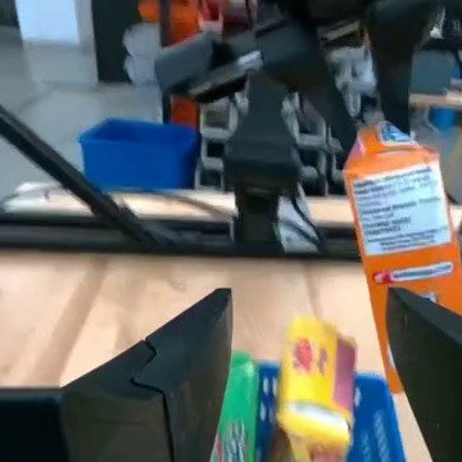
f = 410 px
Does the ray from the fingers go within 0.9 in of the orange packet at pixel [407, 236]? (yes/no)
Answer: no
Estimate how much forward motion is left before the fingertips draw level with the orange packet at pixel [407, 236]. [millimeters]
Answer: Still 74 mm.
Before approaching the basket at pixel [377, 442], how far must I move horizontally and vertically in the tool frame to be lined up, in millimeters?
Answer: Aligning the claw with the basket at pixel [377, 442] in the end effector's frame takes 70 mm to the right and 193 mm down.
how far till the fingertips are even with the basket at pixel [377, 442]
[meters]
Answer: 0.131 m.
